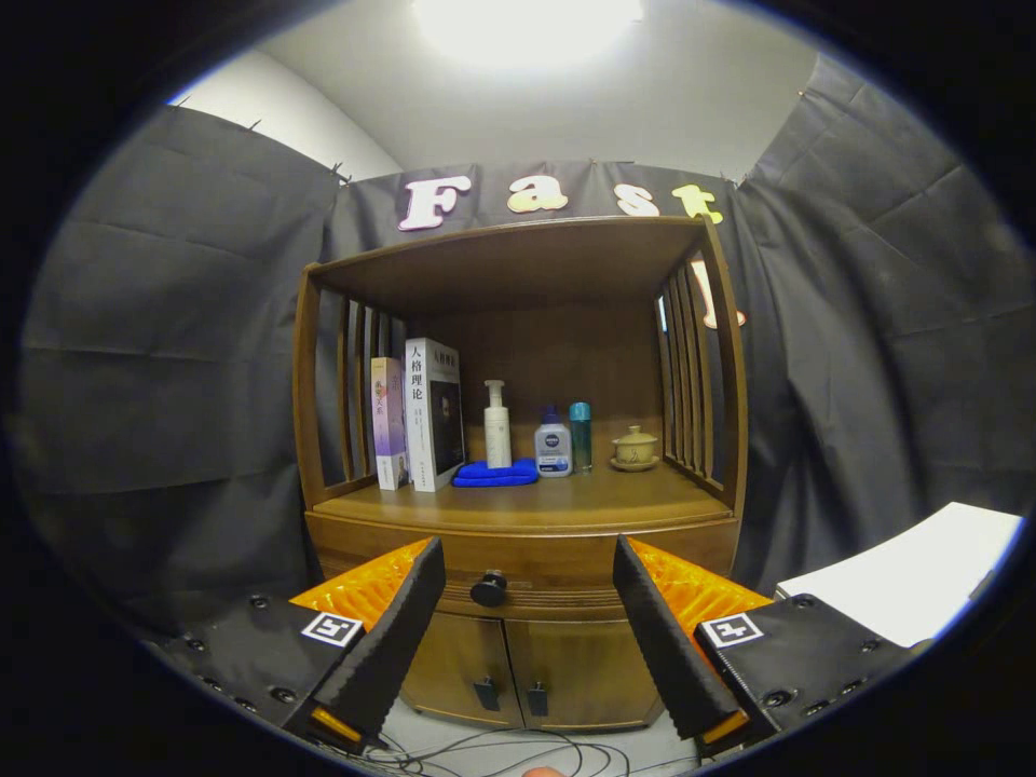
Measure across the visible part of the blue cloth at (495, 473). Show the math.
Real span ≈ 13.3 cm
Edge pixels: (455, 476), (537, 470)
Apparent span = √((537 - 455)² + (476 - 470)²) = 82 px
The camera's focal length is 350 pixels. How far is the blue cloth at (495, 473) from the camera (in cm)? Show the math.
Distance = focal length × real span / apparent span = 350 × 13.3 / 82 = 56.8 cm
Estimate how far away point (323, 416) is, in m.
0.930
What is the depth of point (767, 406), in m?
1.004
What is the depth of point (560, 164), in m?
1.210
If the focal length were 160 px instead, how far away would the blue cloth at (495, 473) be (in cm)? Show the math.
Distance = focal length × real span / apparent span = 160 × 13.3 / 82 = 26.0 cm
